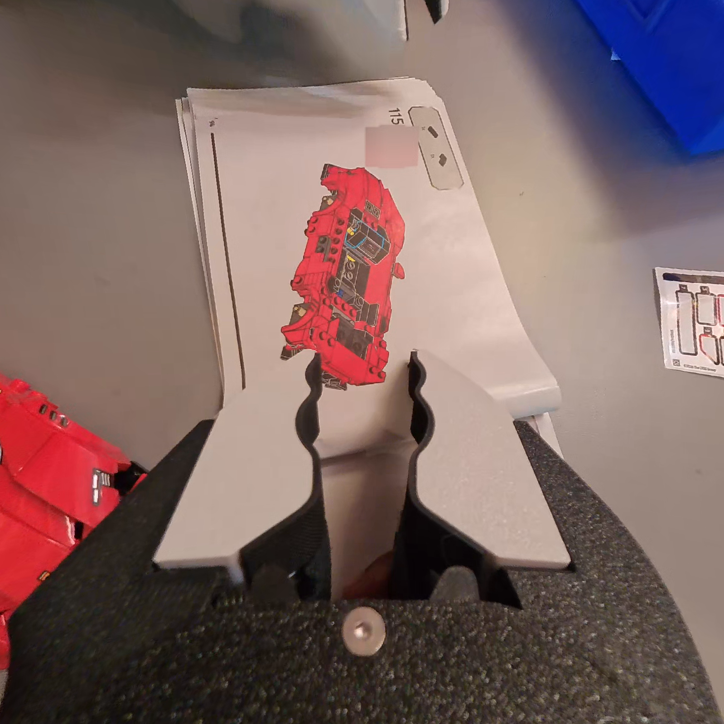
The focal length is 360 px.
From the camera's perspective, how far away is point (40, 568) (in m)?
0.100

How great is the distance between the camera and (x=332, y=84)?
8.15 inches

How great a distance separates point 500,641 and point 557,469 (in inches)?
1.67

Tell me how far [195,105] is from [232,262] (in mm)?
98

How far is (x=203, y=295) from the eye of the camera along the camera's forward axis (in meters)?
0.159

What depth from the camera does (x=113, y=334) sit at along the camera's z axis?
0.151 metres

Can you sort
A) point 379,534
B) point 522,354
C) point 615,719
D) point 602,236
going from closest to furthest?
point 615,719 < point 379,534 < point 522,354 < point 602,236

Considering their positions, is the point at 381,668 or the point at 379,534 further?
the point at 379,534

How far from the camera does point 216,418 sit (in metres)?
0.093

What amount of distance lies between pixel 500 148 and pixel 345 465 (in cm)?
18.5

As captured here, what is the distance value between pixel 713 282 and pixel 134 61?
12.43 inches

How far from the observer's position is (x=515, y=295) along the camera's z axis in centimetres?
17.0

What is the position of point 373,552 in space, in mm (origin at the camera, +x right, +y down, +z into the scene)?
(4, 69, 127)

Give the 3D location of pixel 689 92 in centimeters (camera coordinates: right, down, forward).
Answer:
(15.8, -12.9, 18.0)

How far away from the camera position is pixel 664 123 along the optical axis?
0.216 metres

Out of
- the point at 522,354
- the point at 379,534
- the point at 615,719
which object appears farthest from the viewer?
the point at 522,354

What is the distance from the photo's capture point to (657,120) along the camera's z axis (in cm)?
21.7

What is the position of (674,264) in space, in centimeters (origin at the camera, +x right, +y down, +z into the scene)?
(15.6, -4.8, 18.2)

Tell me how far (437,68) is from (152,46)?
156 mm

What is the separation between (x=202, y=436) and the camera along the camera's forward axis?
0.288 ft

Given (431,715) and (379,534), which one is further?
(379,534)

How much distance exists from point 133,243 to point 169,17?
14.9cm
